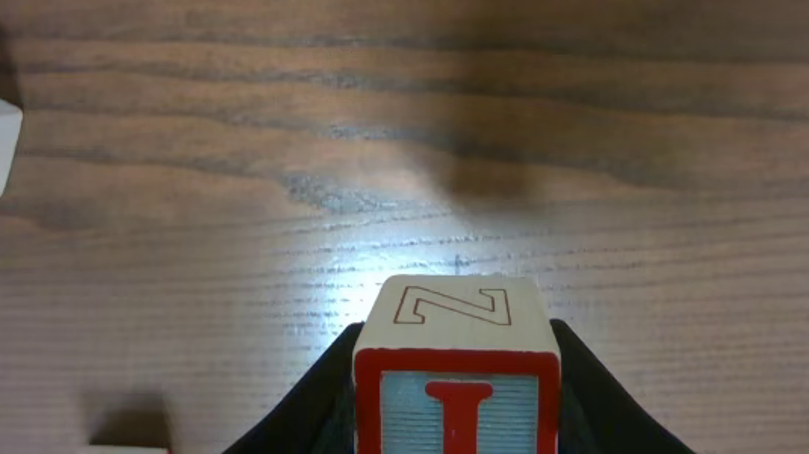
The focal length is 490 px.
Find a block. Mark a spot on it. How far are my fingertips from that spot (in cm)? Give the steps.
Where the fingertips would meet: pixel (446, 359), depth ≈ 9.5 cm
Block: pixel (457, 353), depth ≈ 7.0 cm
Forward = object depth - fingertip depth = 7.0 - 9.5 = -2.5 cm
Right of the fingertips ≈ 0.2 cm
Down from the fingertips ≈ -1.0 cm
Total distance = sqrt(forward^2 + right^2 + down^2) = sqrt((-2.5)^2 + 0.2^2 + (-1.0)^2) = 2.7 cm
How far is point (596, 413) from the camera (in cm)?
6.3
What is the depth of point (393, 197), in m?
0.140
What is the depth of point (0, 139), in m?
0.139
